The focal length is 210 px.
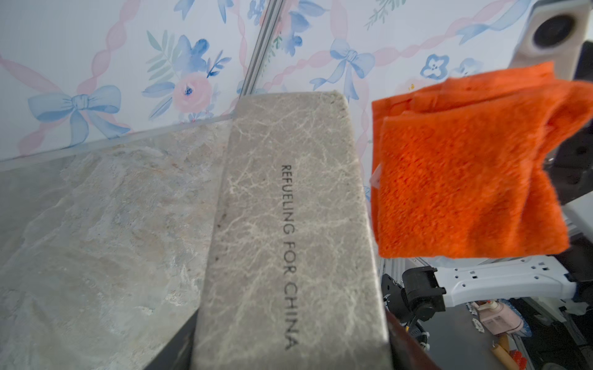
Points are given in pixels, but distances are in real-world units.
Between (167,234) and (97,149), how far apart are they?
0.244m

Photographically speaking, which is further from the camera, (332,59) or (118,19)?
(332,59)

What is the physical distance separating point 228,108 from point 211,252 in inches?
32.28

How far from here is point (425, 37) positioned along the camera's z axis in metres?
0.537

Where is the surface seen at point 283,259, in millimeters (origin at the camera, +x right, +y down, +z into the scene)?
(-3, 27, 83)

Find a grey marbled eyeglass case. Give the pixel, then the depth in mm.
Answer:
(288,224), 89 mm

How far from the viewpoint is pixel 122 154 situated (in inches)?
18.35

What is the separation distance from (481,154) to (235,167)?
0.157 metres

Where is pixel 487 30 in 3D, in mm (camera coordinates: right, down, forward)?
(454, -344, 483)

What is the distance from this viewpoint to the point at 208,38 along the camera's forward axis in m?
0.559

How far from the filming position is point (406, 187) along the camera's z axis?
0.155 m

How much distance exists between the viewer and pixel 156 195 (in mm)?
443

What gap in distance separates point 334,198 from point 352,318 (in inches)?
1.73

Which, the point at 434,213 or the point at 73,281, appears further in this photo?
the point at 73,281

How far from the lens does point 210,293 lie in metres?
0.077

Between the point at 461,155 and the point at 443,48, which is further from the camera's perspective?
the point at 443,48

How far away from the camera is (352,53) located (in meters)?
0.629

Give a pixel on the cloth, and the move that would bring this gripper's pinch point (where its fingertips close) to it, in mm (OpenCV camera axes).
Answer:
(465, 179), offset (120, -56, 48)

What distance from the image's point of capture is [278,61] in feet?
2.422
